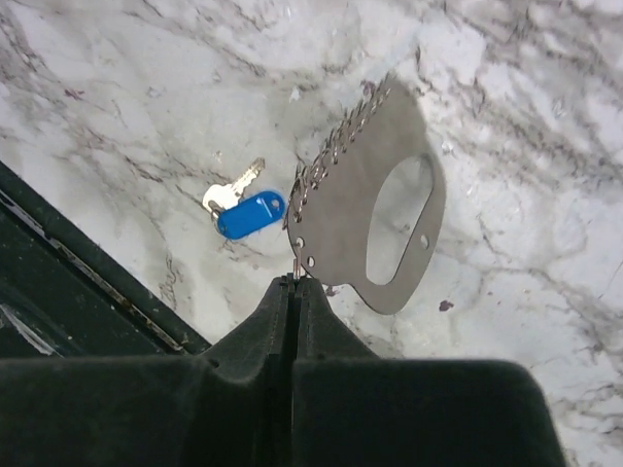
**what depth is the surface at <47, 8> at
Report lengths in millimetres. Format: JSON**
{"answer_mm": 266}

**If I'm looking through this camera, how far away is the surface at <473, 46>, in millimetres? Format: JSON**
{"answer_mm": 239}

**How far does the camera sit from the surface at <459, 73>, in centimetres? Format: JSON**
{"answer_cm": 24.3}

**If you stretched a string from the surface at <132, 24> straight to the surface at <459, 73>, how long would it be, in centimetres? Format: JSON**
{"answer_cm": 21.1}

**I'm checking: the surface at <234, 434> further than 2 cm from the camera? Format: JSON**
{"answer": true}

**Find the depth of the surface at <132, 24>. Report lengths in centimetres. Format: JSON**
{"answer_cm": 26.1}

